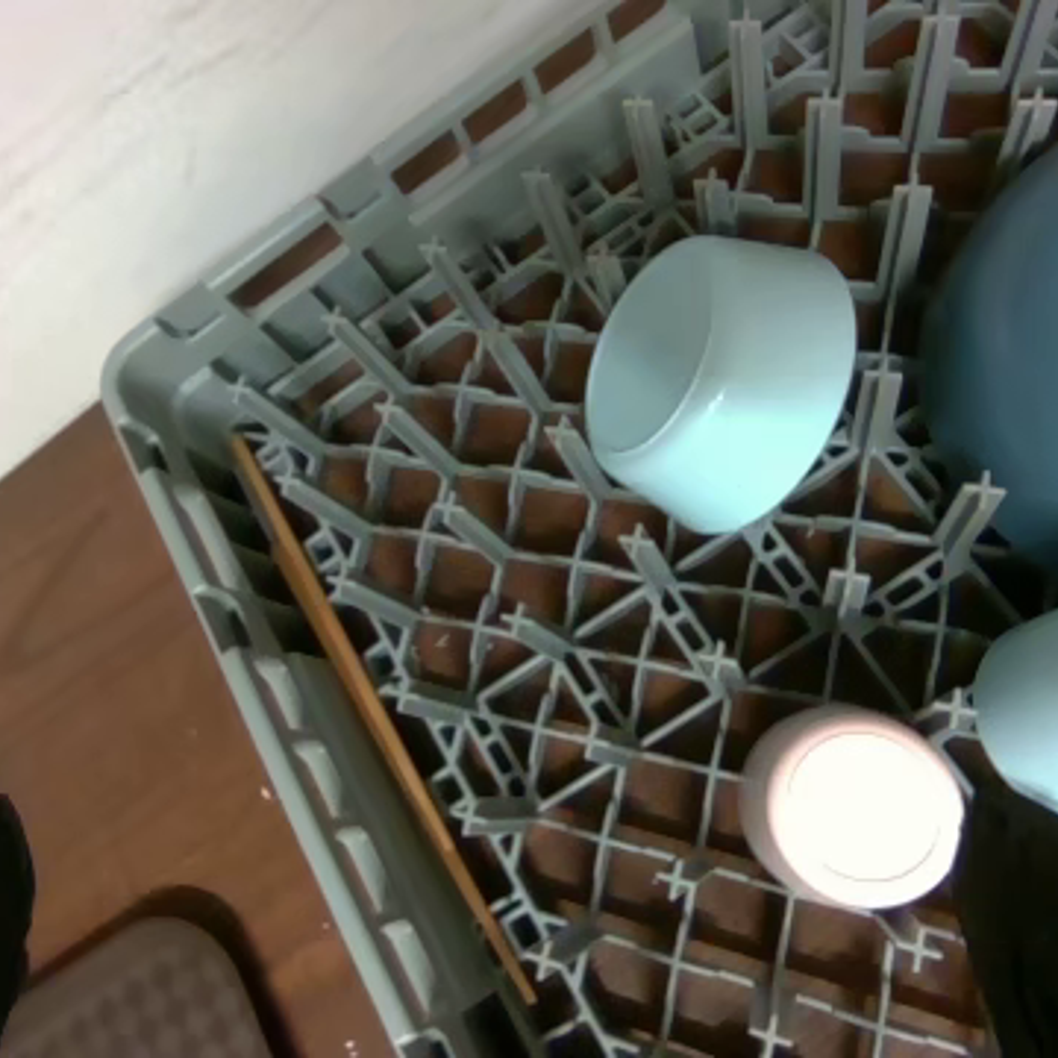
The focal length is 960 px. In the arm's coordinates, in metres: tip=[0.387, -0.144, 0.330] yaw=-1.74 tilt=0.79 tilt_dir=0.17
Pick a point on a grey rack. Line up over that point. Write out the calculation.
Grey rack: at (821, 127)
Where the gripper would land: (728, 841)
Error right in the picture: about 0.062 m
Error up in the picture: about 0.275 m
Picture right, in the arm's axes = (cos(yaw), sin(yaw)) = (cos(-1.74), sin(-1.74)) = (-0.168, -0.986)
Picture up, in the arm's axes = (-sin(yaw), cos(yaw)) = (0.986, -0.168)
Move = error right * picture right + error up * picture up = 0.062 * (-0.168, -0.986) + 0.275 * (0.986, -0.168) = (0.261, -0.107) m
Target = tip + move = (0.387, -0.144) + (0.261, -0.107) = (0.648, -0.251) m
Length of the move = sqrt(0.261^2 + (-0.107)^2) = 0.282 m
Lined up before moving (within 0.02 m)? 0.282 >= 0.02, so no
